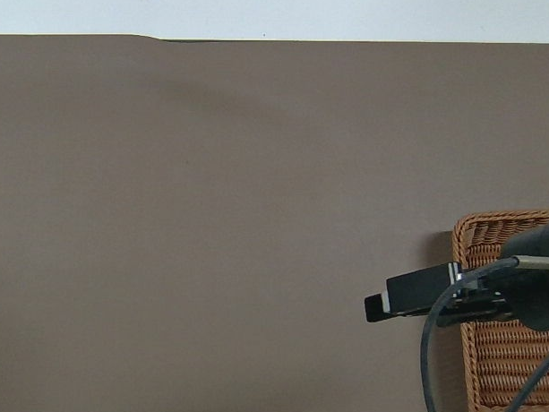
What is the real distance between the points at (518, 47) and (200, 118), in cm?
49.8
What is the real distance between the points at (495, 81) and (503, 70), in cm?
2.1
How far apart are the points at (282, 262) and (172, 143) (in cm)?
23.9
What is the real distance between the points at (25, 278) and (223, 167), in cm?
32.9
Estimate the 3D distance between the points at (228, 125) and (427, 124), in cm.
29.8
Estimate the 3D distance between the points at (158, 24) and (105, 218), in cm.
31.4
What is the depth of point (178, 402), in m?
0.854
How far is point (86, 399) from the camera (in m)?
0.854
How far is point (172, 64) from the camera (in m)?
0.914
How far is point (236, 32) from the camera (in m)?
0.937
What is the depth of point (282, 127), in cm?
91.6
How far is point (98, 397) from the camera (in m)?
0.856
